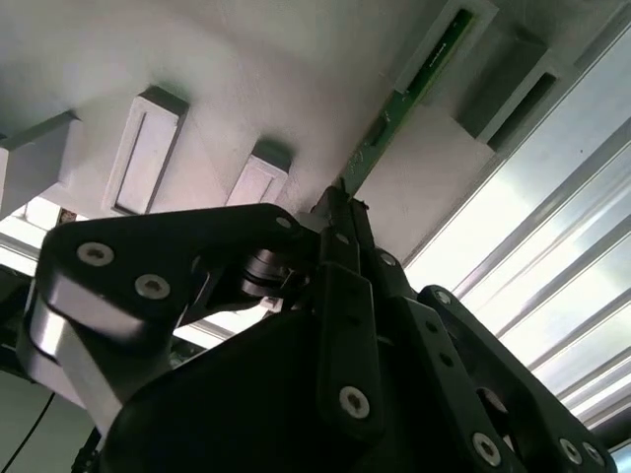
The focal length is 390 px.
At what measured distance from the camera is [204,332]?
0.236m

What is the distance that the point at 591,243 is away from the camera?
196 mm

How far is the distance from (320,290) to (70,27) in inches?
5.41

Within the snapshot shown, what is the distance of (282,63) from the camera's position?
0.484 ft

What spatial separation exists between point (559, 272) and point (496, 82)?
0.117 meters

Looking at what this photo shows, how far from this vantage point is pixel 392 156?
0.166 metres

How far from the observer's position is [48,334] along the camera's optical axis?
0.241ft

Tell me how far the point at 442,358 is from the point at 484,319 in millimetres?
156

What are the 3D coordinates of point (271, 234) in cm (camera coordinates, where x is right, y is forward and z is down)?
(-1.2, 10.9, 0.0)

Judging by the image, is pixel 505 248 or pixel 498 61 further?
pixel 505 248

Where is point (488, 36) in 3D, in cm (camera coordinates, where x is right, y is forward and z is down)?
(6.4, 14.1, -7.2)

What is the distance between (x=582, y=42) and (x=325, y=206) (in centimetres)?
11.3

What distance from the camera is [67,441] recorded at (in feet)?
4.546

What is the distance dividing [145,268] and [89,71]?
0.115 meters

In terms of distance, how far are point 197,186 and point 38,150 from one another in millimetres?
61

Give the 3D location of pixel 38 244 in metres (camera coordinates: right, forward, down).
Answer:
(-0.146, 0.206, 0.006)

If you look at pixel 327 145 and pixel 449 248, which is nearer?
pixel 327 145

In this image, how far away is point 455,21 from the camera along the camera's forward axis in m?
0.119

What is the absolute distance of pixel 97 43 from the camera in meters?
0.145

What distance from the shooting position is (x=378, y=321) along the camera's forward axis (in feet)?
0.356

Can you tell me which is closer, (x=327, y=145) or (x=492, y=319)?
(x=327, y=145)

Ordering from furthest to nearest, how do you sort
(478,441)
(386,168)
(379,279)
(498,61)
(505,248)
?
(505,248) → (386,168) → (498,61) → (379,279) → (478,441)

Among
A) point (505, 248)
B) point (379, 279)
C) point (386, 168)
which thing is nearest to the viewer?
point (379, 279)
